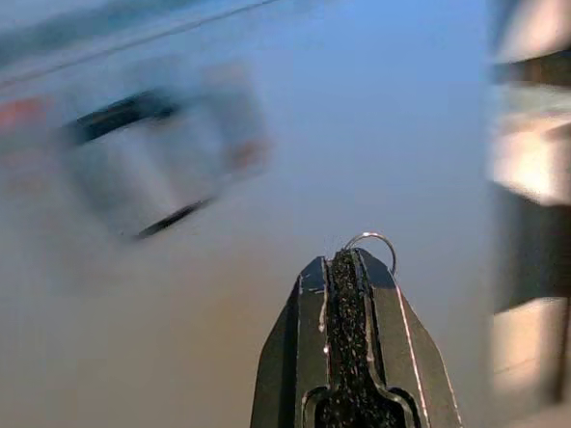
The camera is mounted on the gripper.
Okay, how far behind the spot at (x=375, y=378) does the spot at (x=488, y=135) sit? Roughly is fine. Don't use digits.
Twenty-three centimetres
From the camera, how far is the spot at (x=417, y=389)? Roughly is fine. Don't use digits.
Six centimetres
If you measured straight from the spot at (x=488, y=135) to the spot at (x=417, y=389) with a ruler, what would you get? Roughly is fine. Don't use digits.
Twenty-eight centimetres
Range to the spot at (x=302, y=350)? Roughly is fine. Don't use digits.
Seven centimetres
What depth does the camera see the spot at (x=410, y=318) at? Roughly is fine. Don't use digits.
Eight centimetres
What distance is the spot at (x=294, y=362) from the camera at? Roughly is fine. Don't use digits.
Seven centimetres
